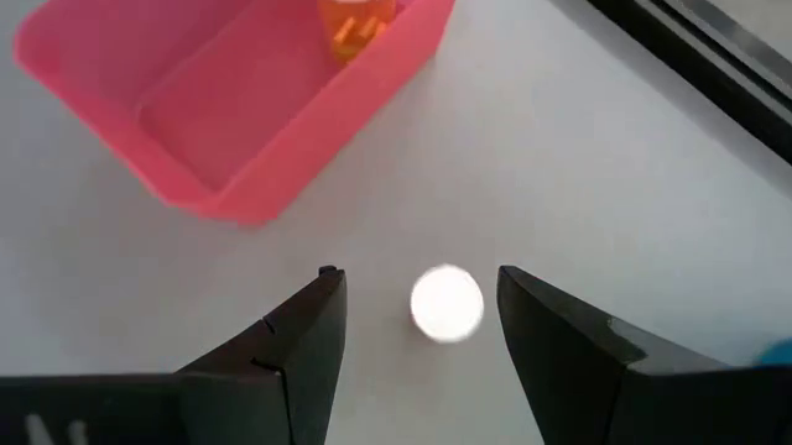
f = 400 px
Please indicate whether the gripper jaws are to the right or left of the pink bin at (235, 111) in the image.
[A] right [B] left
A
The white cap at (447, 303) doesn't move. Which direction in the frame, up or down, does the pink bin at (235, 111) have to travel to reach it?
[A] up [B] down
B
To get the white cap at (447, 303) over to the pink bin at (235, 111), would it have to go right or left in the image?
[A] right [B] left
B
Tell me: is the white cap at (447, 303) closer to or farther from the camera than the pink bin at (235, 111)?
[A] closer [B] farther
A
